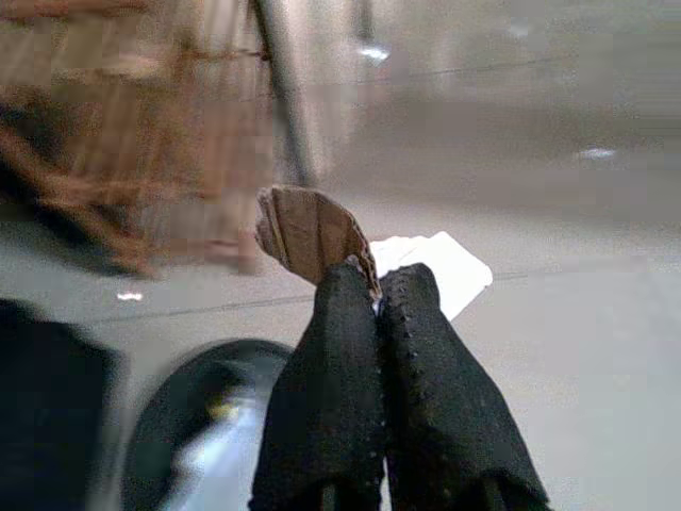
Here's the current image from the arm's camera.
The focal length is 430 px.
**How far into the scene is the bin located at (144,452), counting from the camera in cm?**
45.3cm

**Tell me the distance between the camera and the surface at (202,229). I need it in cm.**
82.4cm

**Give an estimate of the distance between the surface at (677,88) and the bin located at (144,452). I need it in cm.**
116.1cm

